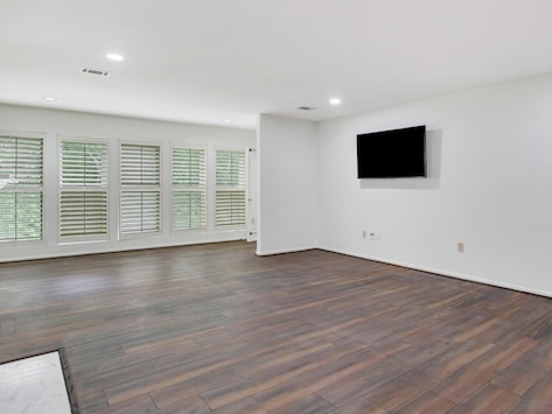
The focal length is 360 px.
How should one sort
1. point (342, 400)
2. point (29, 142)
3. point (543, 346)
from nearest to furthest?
point (342, 400), point (543, 346), point (29, 142)

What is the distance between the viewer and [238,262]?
18.9ft

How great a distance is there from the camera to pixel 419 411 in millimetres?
1961

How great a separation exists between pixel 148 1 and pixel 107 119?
4.70 metres

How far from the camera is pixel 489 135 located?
4216 millimetres

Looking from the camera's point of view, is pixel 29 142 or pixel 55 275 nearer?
pixel 55 275

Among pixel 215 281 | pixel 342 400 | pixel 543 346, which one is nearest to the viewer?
pixel 342 400

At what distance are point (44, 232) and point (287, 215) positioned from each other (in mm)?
4027

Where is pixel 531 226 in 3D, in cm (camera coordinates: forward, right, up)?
(389, 288, -22)

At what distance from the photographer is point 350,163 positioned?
20.3 ft

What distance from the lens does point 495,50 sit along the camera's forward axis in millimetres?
3095

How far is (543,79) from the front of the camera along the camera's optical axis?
3.71 metres

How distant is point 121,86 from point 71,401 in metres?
3.65

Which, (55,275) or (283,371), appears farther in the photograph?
(55,275)

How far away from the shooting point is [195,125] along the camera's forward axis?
7.43 meters

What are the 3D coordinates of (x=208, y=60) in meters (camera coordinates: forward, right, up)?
(3.55, -0.67, 1.46)

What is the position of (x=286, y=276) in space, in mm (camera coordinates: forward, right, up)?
(4842, 150, -928)

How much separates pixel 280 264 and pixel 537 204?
3.47 meters

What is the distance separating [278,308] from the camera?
3.63 meters

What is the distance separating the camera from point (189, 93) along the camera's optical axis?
16.1 feet

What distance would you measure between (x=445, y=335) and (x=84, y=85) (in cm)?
486

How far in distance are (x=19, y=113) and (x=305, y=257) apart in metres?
5.15

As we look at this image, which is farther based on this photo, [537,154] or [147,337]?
[537,154]
